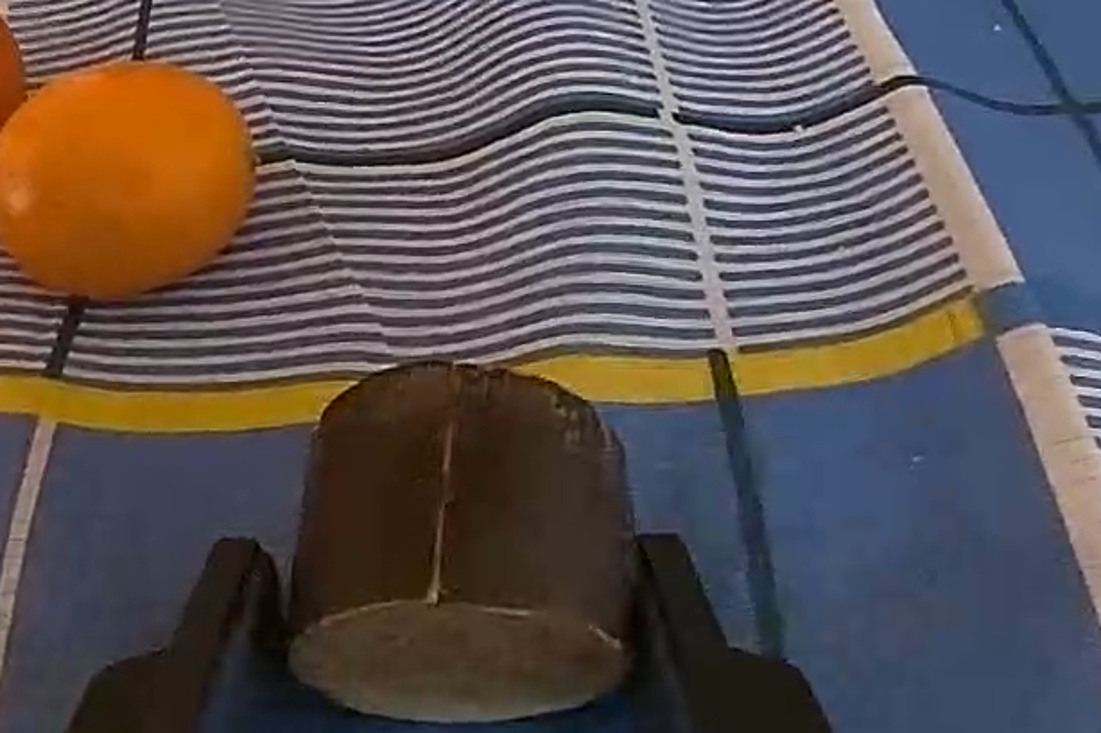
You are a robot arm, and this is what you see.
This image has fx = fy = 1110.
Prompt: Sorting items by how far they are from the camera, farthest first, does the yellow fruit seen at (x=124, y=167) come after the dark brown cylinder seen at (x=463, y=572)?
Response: no

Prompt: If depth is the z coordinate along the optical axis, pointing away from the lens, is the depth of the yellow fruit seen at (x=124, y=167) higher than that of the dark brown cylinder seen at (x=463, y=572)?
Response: yes

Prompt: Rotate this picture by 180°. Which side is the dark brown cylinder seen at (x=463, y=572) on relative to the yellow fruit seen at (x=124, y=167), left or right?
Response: left

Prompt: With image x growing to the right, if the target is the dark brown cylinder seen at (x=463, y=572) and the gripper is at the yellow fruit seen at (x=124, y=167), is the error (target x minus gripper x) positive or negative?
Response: positive

